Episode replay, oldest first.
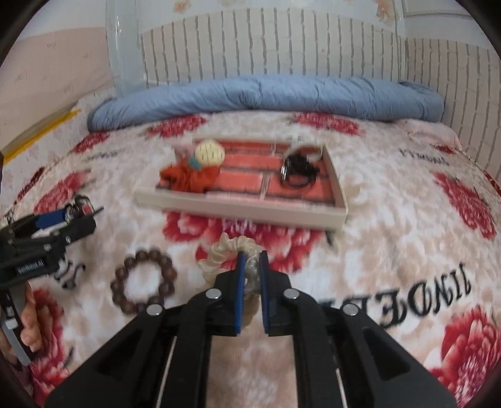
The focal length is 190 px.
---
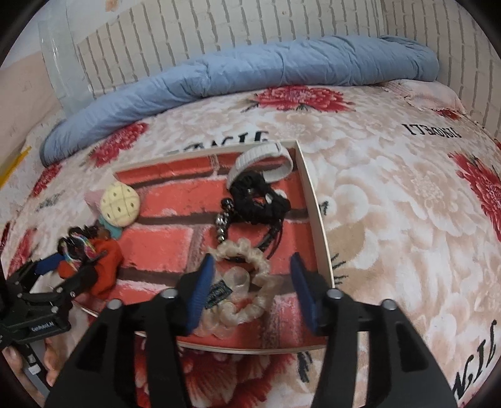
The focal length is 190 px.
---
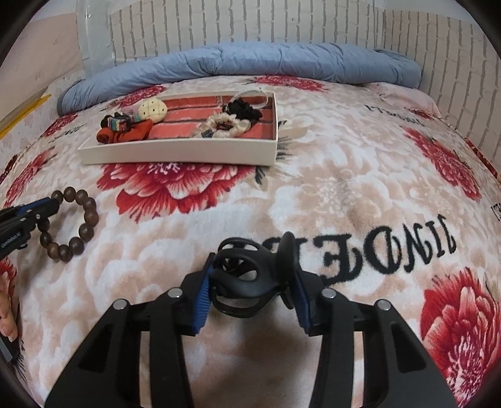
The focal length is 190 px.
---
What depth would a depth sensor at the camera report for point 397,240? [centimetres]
14.6 cm.
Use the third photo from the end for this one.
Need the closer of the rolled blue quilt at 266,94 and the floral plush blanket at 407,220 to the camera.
The floral plush blanket.
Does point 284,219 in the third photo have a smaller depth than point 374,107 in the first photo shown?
Yep.
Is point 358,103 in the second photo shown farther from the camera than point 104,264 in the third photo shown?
Yep.
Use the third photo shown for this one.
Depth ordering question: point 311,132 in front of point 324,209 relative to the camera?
Nope.
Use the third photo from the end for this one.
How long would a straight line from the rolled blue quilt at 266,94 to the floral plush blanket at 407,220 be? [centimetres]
69.8 cm.
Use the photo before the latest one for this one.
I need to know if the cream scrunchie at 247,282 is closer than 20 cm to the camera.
Yep.
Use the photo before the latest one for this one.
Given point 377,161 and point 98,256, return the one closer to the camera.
Point 98,256.
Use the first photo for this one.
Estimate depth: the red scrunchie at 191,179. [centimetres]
28.8 cm.
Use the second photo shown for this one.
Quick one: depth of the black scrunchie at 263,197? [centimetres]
20.5 cm.
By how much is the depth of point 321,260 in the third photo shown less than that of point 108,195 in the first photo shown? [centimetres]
18.8 cm.
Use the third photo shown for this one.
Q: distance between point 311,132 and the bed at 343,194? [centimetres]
14.2 cm.
